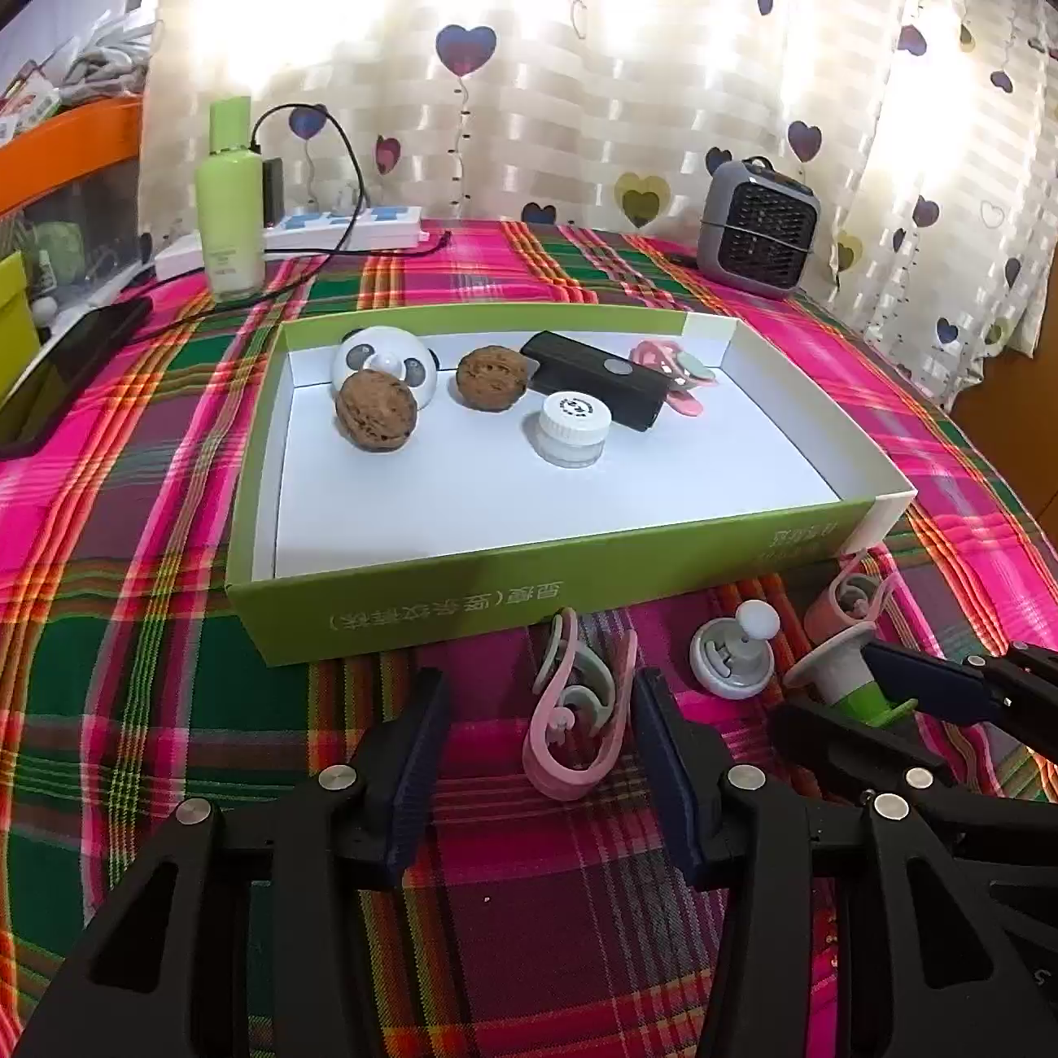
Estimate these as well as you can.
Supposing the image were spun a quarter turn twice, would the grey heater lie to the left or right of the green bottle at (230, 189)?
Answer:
left
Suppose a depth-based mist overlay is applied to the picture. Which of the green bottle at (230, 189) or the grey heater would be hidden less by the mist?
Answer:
the green bottle
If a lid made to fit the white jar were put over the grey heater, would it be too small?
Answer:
yes
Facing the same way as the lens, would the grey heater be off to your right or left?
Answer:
right
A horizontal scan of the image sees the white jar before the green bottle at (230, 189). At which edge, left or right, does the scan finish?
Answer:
left
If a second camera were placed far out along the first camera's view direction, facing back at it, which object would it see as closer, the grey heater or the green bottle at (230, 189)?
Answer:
the grey heater
